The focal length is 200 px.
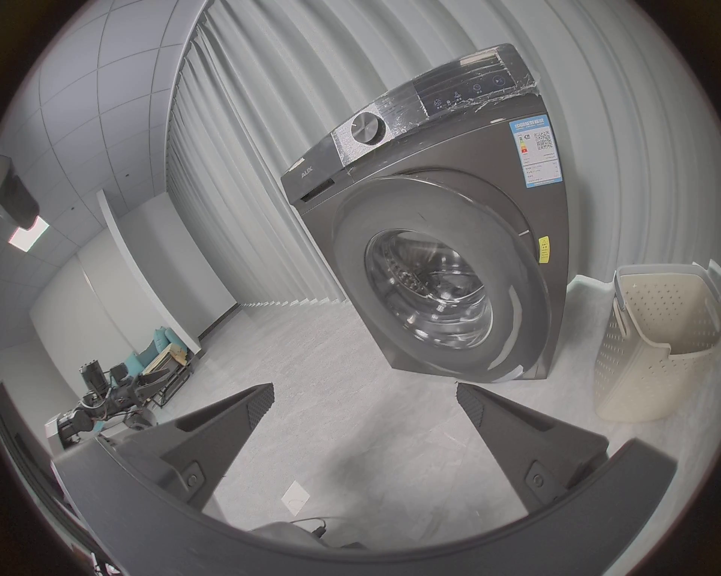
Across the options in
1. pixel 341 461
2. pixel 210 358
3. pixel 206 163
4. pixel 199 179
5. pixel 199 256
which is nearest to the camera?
pixel 341 461

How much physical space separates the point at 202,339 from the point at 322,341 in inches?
132.53

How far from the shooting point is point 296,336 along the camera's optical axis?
4.931 ft

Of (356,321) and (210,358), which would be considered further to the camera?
(210,358)

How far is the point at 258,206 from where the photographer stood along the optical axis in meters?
1.426

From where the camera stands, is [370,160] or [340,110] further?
[340,110]

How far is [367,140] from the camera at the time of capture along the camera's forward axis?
1.001 ft

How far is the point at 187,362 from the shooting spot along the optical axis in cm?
205.8

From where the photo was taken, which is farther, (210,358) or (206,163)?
(210,358)

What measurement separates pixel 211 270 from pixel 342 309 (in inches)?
131.31

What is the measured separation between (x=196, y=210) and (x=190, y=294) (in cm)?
171.3

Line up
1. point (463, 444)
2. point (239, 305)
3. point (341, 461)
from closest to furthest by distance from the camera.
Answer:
point (463, 444) < point (341, 461) < point (239, 305)

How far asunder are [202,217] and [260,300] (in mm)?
1507

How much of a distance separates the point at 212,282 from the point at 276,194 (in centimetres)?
315.7

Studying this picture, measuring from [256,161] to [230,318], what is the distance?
124.00 inches

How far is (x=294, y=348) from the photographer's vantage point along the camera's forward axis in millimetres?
1371

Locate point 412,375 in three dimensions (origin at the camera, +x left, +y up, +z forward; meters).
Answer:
(-0.218, -0.364, 0.754)

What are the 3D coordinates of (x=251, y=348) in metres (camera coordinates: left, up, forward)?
(1.075, -0.605, 1.721)

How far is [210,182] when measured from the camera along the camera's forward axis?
1.581 metres

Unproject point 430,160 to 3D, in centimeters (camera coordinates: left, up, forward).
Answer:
(-12.2, 22.4, 29.4)

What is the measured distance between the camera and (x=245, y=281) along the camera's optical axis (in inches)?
103.60

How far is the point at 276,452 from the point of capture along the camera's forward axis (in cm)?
67.1

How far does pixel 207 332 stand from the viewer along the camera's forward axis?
10.521ft
